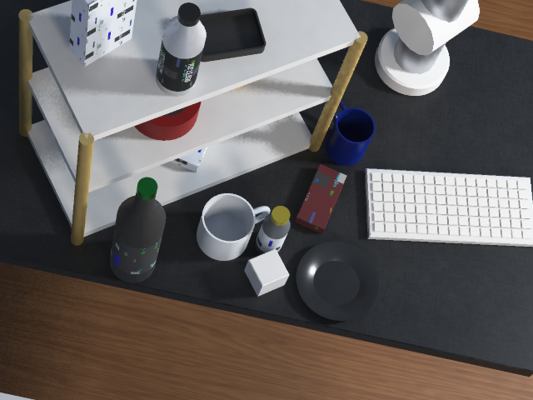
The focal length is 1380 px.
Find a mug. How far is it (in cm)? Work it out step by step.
Pixel: (350, 135)
Edges: (337, 163), (360, 109)
Size in pixels = sqrt((360 - 337)^2 + (163 - 109)^2) = 59 px
True size ≈ 10.6 cm
Distance from the camera = focal length * true size / size in pixels = 1380 * 10.6 / 59 = 247.9 cm
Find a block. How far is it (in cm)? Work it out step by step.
Pixel: (266, 272)
Edges: (258, 255), (274, 288)
Size in pixels = sqrt((274 - 258)^2 + (288 - 255)^2) = 37 px
True size ≈ 6.2 cm
Distance from the camera = focal length * true size / size in pixels = 1380 * 6.2 / 37 = 231.2 cm
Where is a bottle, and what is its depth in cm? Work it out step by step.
Pixel: (273, 230)
Edges: (261, 225), (286, 235)
Size in pixels = sqrt((286 - 261)^2 + (235 - 225)^2) = 27 px
True size ≈ 4.4 cm
Distance from the camera = focal length * true size / size in pixels = 1380 * 4.4 / 27 = 224.9 cm
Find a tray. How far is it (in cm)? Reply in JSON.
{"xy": [231, 34], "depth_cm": 206.0}
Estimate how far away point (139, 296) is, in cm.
322.3
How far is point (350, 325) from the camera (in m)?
2.310
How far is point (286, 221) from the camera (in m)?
2.226
